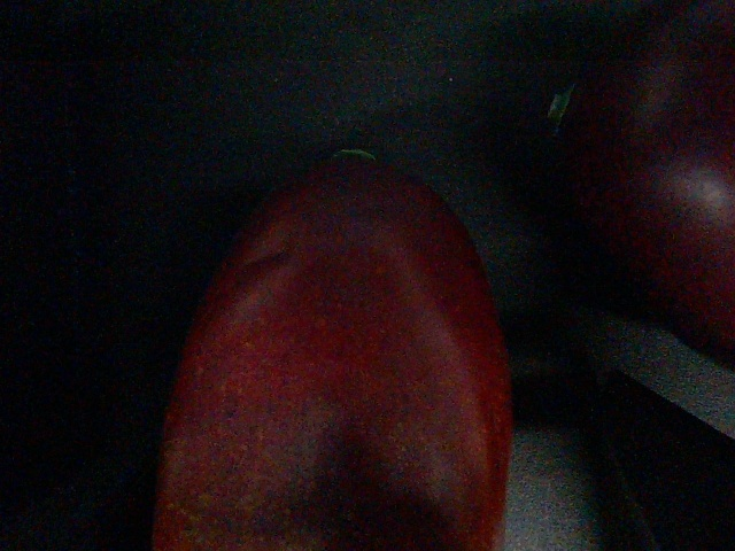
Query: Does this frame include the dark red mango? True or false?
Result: True.
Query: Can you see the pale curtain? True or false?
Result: False.
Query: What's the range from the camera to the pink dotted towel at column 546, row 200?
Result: Not in this picture.
